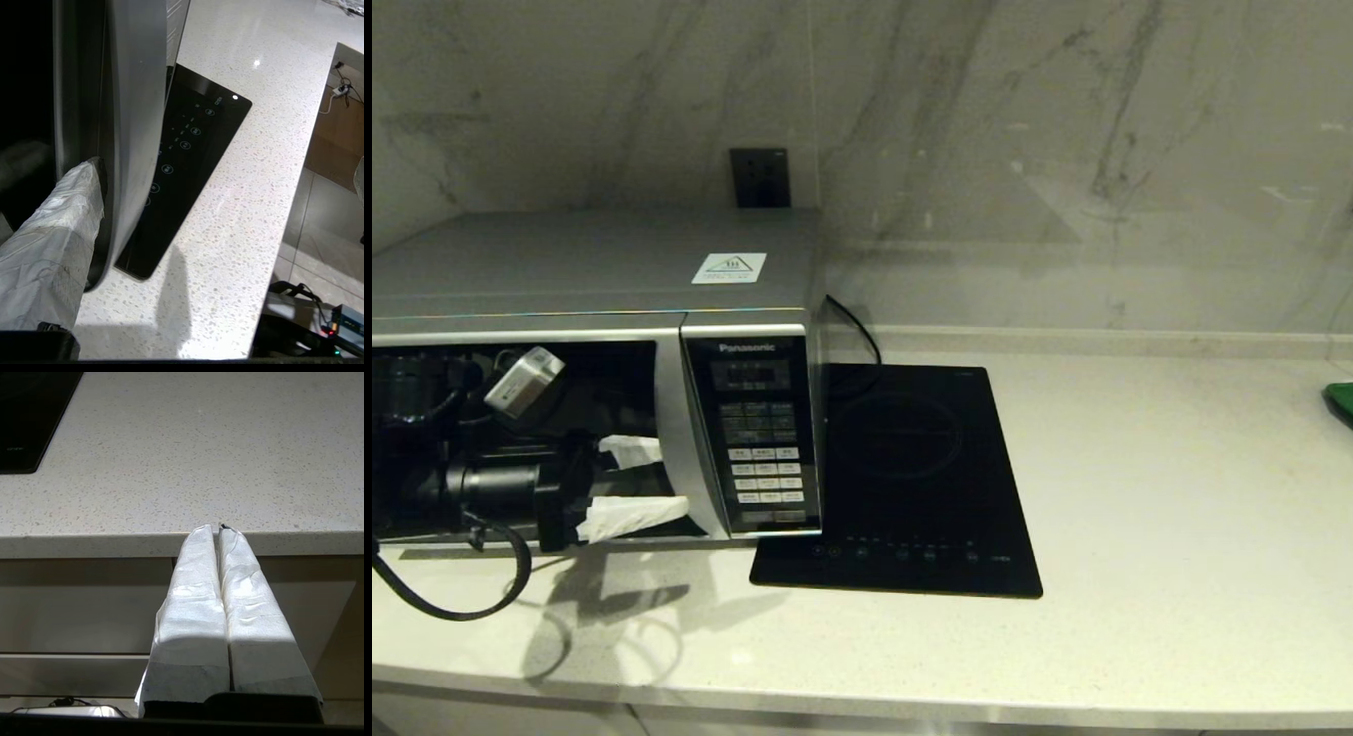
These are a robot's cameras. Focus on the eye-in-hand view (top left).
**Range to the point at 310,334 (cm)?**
Around 90.7 cm.

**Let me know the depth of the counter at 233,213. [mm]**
It's 345 mm away.

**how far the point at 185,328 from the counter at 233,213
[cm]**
About 12.9 cm apart.

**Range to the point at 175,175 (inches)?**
That's 13.7 in.

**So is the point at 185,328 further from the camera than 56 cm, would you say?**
No.

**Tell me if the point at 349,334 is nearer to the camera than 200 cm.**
Yes.

